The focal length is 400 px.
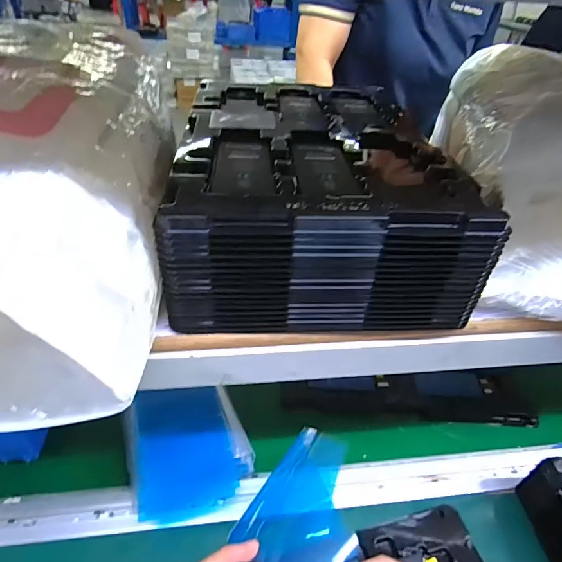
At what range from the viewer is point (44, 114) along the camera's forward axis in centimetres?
24.5

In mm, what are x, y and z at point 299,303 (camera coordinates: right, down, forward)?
(13, 17, 294)

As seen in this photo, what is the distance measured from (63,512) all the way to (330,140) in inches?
17.81

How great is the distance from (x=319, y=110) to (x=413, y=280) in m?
0.235

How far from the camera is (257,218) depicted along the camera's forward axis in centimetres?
25.4

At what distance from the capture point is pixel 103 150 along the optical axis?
250mm

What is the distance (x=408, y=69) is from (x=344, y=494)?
760mm

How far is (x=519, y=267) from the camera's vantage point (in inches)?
12.90

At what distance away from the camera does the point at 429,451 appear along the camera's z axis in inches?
20.14

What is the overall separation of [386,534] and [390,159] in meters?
0.354

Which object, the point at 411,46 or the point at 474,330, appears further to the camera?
the point at 411,46

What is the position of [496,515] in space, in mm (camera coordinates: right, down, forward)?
(225, 245, 421)

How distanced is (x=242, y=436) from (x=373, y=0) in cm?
78.5

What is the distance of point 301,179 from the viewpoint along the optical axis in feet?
0.969

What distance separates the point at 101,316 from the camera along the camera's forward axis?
215mm

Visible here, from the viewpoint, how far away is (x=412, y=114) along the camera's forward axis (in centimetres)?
83.0

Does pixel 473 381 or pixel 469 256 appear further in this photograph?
pixel 473 381

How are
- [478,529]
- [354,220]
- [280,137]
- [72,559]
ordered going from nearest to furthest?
1. [354,220]
2. [280,137]
3. [478,529]
4. [72,559]

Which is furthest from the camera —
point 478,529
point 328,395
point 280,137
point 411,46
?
point 411,46

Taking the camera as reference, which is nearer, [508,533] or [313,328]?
[313,328]

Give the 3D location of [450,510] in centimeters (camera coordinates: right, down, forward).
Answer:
(17.7, 24.0, 42.2)

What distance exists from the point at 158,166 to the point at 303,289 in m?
0.146

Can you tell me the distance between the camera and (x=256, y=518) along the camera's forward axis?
0.356 meters
